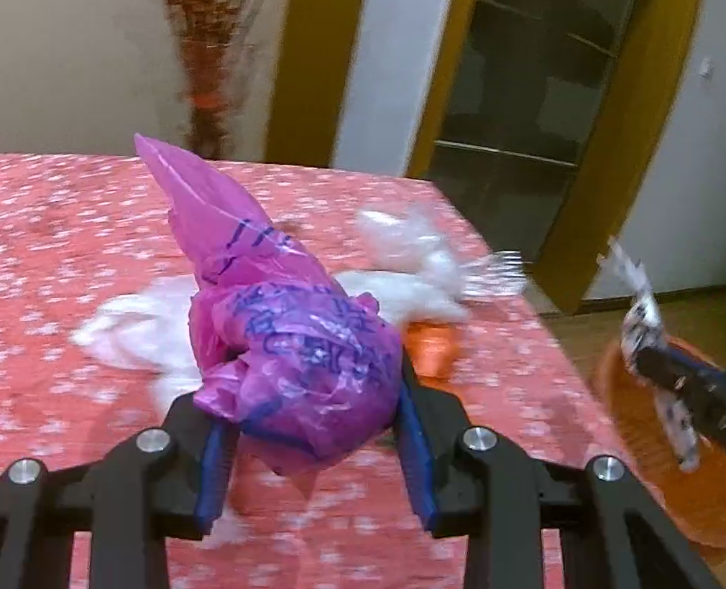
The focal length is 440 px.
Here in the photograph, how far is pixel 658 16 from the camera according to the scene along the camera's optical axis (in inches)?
43.70

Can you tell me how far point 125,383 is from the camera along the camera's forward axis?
0.232m

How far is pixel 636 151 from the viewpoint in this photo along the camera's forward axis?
1366 mm

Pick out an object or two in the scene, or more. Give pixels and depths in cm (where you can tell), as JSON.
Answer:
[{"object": "orange basket", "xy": [673, 442]}, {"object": "crumpled pink plastic bag", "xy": [292, 349], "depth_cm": 9.2}]

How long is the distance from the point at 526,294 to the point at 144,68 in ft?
5.528

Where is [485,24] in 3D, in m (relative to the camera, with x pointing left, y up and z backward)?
(-0.410, 0.832, -1.163)

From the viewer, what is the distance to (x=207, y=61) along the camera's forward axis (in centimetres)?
48.7

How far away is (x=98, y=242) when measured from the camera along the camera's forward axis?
322 mm

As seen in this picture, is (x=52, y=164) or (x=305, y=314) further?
(x=52, y=164)

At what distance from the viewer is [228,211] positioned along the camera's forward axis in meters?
0.122

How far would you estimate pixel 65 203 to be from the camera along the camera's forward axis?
1.152 feet

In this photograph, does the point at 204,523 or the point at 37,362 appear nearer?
the point at 204,523

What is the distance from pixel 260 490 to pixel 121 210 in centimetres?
29.8

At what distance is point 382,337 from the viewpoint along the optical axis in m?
0.107

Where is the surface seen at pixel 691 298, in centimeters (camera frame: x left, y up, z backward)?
(-220.4, -9.1, -234.6)

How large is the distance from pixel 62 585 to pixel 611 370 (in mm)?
440

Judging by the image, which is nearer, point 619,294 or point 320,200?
point 320,200

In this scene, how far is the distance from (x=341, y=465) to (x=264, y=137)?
0.847 meters
